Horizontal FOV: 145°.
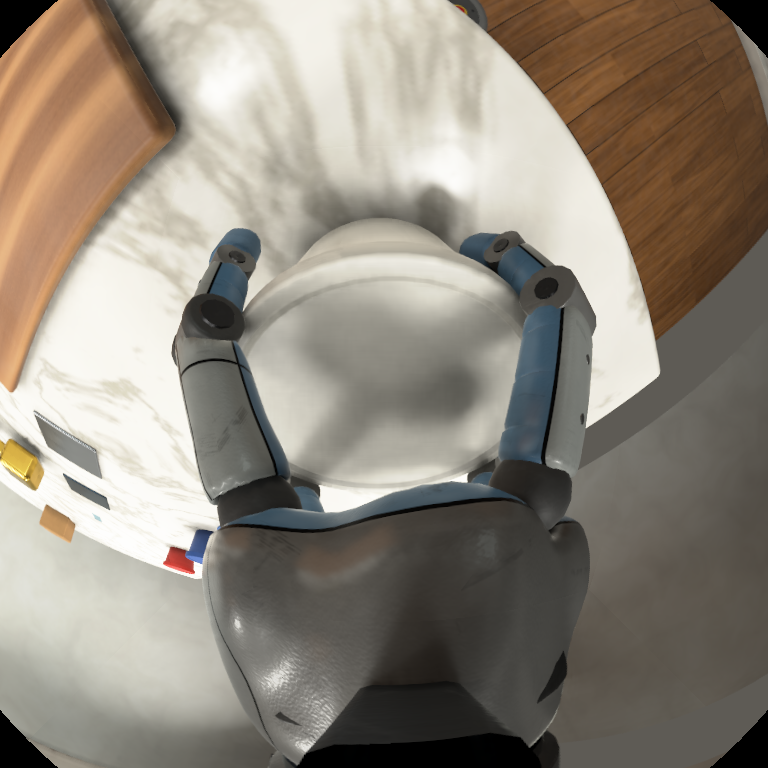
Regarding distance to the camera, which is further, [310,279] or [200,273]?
[200,273]

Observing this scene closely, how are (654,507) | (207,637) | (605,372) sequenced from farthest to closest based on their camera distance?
1. (654,507)
2. (207,637)
3. (605,372)

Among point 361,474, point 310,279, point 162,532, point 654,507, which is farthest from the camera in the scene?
point 654,507

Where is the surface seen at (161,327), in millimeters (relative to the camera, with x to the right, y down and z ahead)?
(-134, -34, 146)

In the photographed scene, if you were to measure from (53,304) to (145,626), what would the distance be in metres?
2.447

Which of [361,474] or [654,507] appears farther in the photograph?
[654,507]

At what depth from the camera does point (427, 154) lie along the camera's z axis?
0.098 metres

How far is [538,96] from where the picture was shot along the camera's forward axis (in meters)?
0.074

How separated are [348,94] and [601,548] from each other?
10.092 feet

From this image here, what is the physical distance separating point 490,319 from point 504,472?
0.040 m

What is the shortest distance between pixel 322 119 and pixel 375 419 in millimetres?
117

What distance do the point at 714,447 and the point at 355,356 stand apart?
10.289 feet

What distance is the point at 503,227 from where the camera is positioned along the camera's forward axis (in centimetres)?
12.1

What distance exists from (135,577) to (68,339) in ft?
7.790

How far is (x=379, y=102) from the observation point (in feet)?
0.266

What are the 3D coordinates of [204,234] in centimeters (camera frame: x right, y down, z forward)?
(-8.4, -7.0, 11.3)

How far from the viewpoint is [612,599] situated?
1.568 meters

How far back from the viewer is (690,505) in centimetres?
141.9

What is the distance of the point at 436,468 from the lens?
12.3cm

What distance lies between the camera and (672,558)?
4.398ft

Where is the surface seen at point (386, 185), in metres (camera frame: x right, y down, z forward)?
(0.001, -0.082, 0.107)

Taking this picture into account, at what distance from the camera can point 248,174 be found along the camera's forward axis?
0.098m

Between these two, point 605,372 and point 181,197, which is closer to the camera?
point 181,197
